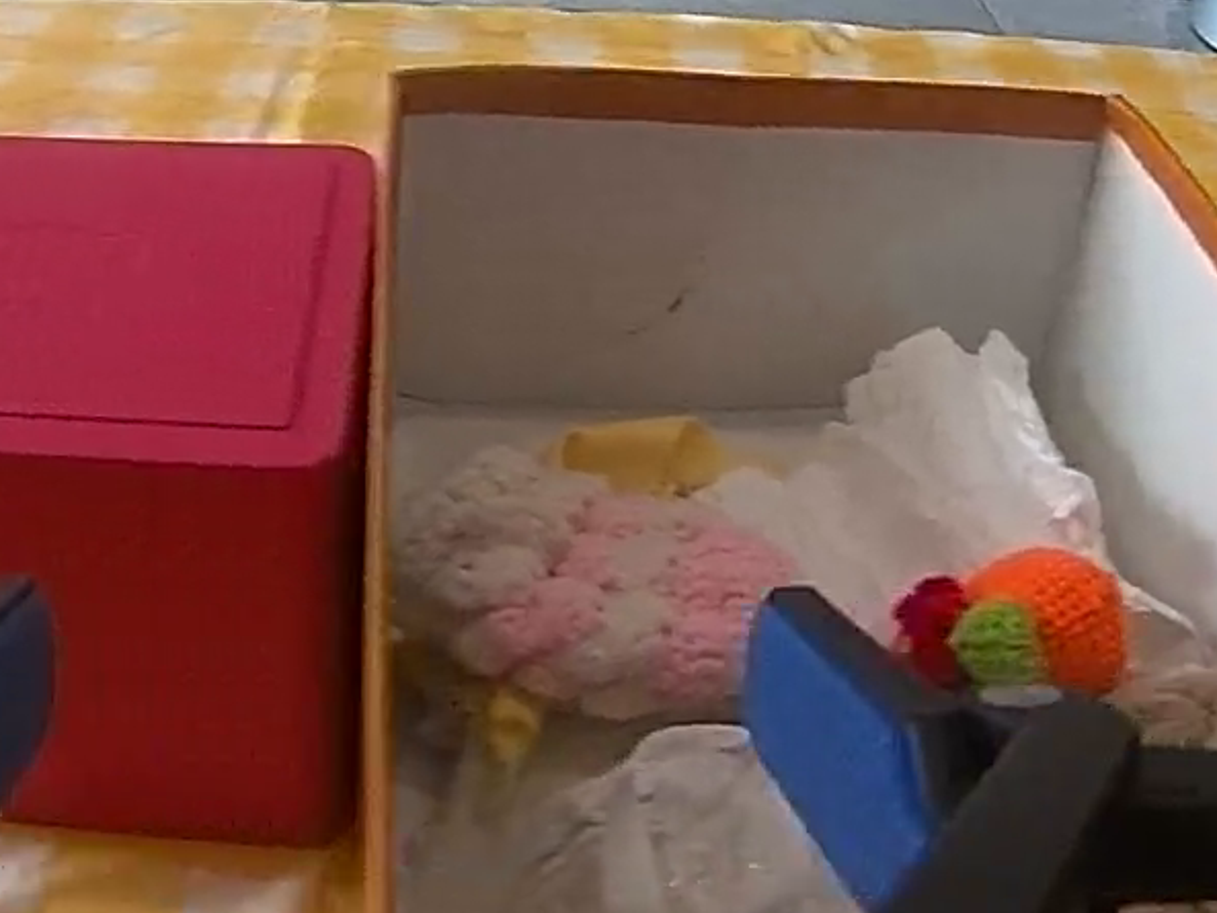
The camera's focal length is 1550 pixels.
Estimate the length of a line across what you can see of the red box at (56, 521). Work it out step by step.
Physical size ≈ 16.2 cm
Endpoints: (46, 824), (69, 139)
Size in the image = √((69 − 46)² + (824 − 139)²) = 685 px
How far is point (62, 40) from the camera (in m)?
0.689
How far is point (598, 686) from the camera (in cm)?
31.9
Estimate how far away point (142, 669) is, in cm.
30.5
